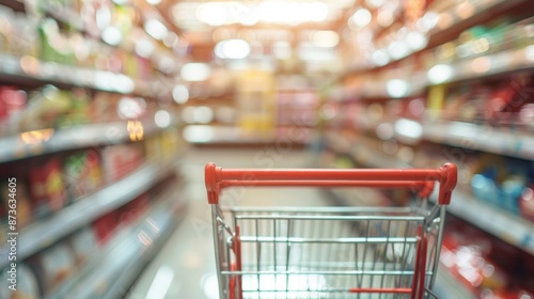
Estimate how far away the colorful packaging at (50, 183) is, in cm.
167.8
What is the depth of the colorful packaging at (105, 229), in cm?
227.4
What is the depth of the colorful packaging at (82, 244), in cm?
193.6
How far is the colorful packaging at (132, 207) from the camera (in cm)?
274.3
